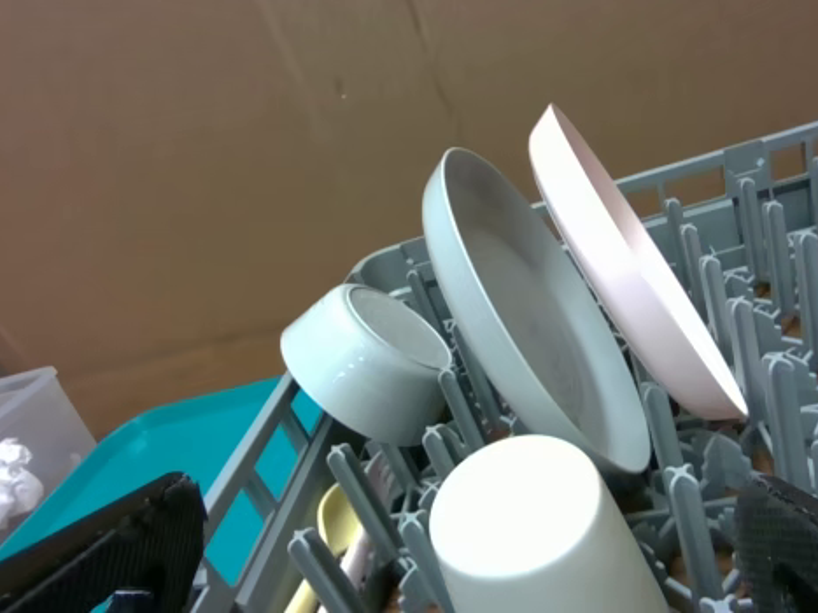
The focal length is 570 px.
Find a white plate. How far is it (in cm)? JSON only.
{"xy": [619, 256], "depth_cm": 21.9}
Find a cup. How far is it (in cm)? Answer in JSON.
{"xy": [536, 550], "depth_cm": 15.5}
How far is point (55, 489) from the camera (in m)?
0.541
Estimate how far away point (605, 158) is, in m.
0.567
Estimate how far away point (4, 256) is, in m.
0.793
